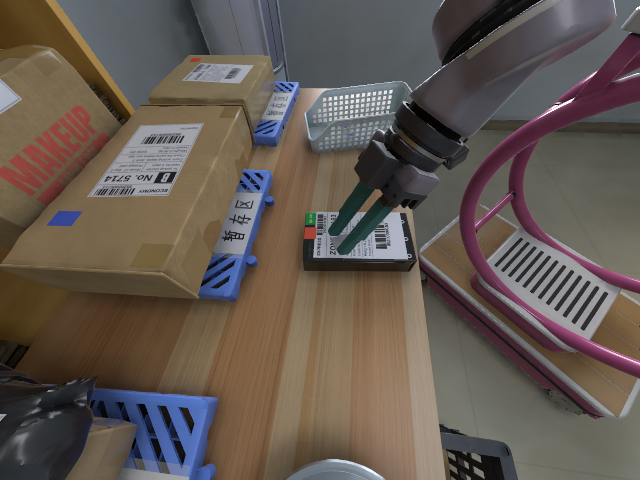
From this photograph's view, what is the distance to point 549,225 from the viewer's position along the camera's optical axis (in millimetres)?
1320

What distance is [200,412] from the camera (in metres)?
0.285

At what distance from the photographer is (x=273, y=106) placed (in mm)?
664

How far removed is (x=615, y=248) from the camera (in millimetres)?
1225

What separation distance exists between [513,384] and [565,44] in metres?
1.233

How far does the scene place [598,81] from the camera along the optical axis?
42.0 centimetres

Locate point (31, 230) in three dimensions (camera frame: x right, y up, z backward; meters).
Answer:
(-0.324, 0.011, -0.257)

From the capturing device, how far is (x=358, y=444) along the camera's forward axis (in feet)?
0.932

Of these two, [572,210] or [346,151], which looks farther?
[572,210]

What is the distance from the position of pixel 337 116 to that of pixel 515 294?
2.944 feet

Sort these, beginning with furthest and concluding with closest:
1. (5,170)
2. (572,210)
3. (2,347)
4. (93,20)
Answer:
(572,210) → (93,20) → (2,347) → (5,170)

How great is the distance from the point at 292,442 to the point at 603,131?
2.825m

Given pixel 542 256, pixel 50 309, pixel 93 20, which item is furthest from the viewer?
pixel 542 256

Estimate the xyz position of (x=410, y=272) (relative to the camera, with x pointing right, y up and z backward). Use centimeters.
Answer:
(15.9, -5.7, -40.2)

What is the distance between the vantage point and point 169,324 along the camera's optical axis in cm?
37.2

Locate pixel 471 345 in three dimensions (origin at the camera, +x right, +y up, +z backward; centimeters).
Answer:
(66.8, -46.5, -100.7)

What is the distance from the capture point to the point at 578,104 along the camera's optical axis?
1.475 ft

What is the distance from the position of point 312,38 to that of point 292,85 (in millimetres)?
1082

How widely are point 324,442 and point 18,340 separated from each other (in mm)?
545

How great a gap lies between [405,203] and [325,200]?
27.9 centimetres

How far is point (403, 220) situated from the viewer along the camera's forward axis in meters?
0.412

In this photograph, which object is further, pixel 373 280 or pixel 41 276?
pixel 373 280

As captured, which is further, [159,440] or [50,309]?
[50,309]
